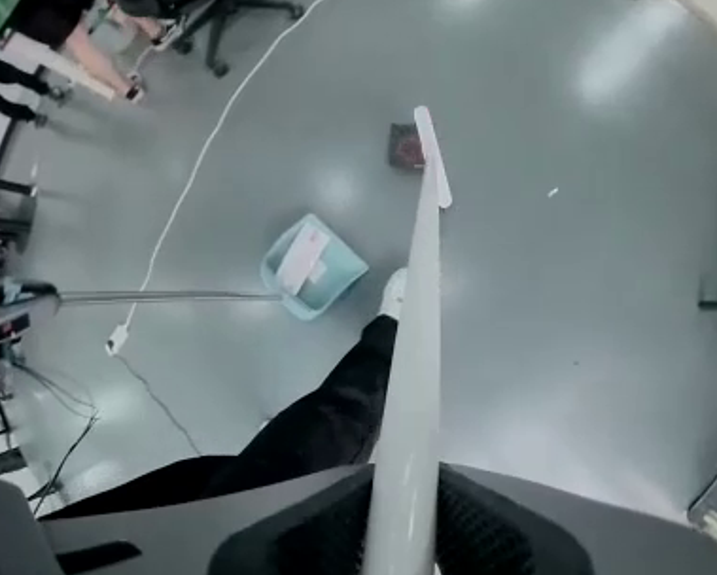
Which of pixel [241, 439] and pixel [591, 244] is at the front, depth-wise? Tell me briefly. Should be pixel [591, 244].
